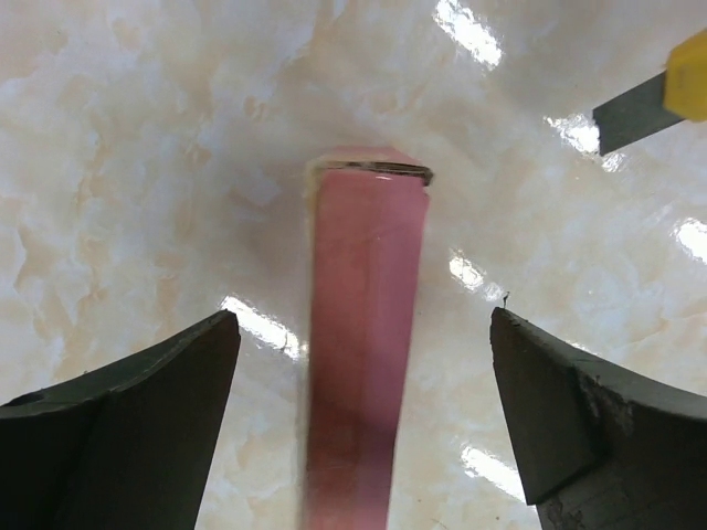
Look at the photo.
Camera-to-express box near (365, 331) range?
10.1 cm
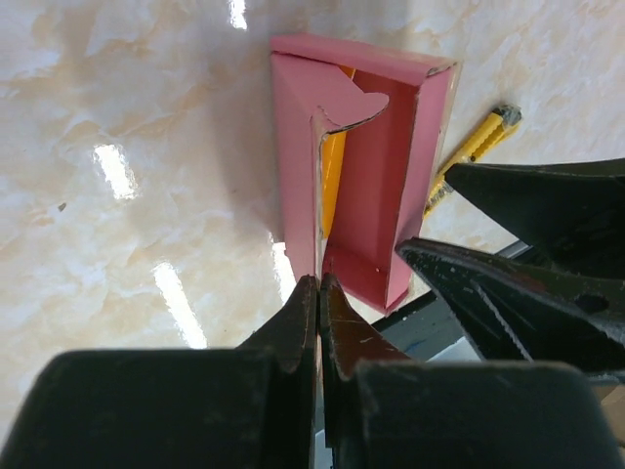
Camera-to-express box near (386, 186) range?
18.0 cm
